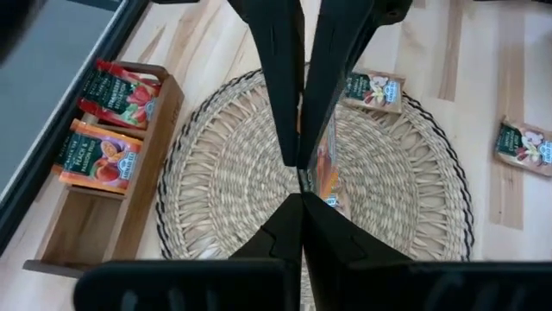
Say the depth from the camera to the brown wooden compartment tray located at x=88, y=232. Looks like 322 mm.
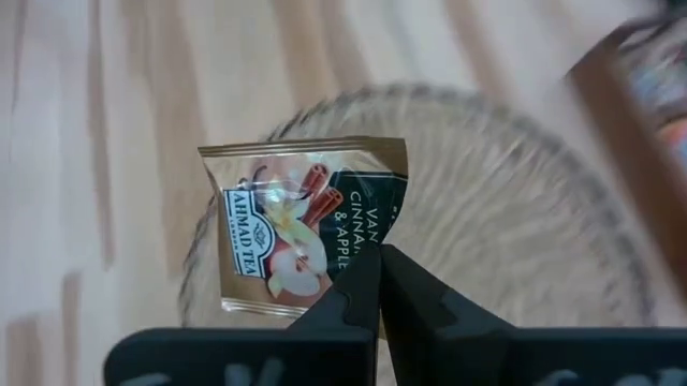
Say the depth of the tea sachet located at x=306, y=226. Looks like 116 mm.
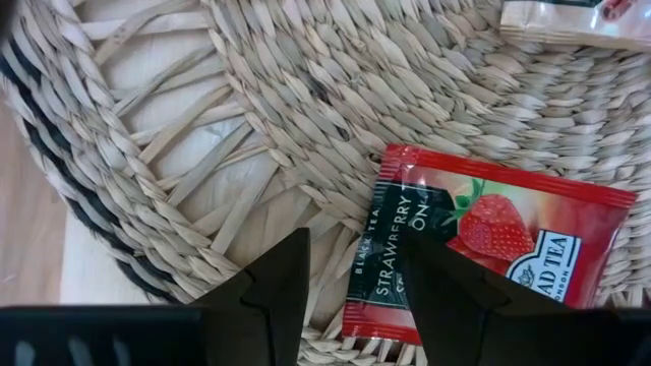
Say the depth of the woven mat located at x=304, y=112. Looks like 102 mm.
